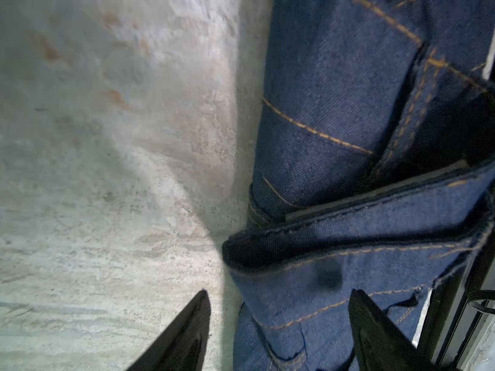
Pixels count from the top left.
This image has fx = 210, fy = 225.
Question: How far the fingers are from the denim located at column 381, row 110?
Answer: 8.8 cm

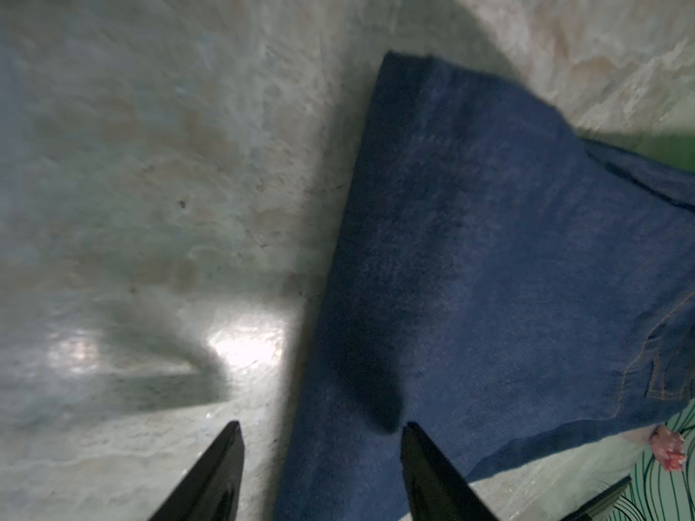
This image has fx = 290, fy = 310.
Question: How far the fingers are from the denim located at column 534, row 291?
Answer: 11.8 cm

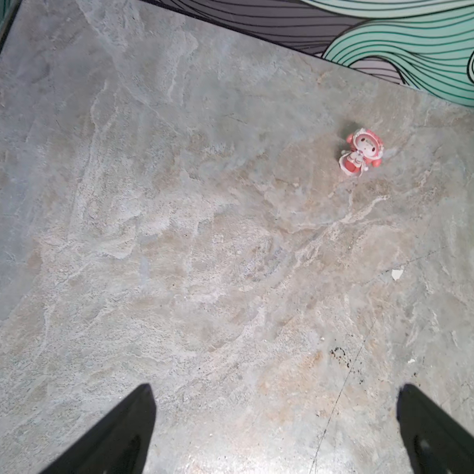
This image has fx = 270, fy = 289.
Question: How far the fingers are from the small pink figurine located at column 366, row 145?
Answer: 35.7 cm

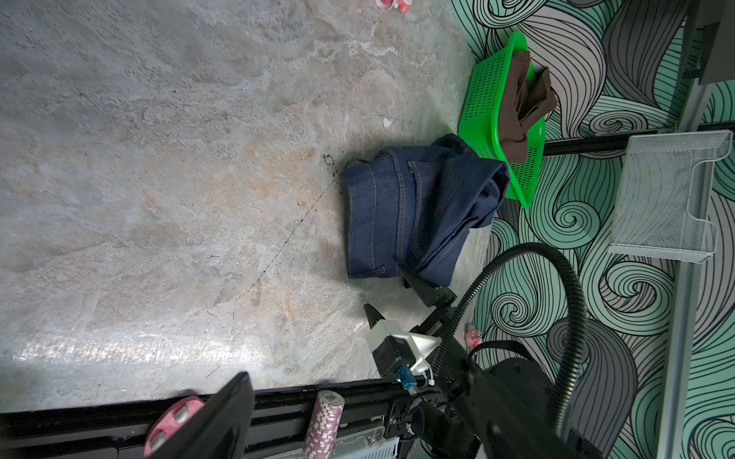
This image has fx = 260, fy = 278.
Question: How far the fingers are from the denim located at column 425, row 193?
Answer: 33.2 cm

